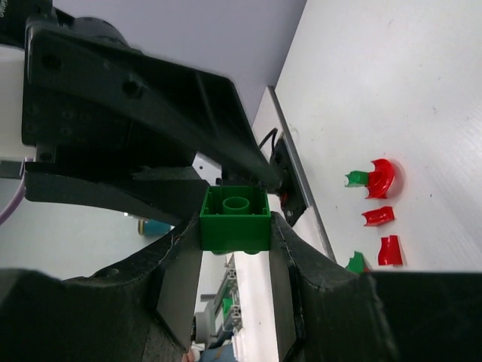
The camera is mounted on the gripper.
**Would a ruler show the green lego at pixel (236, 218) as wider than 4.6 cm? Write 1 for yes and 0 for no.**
0

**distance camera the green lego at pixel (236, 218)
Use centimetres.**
approx. 13.0 cm

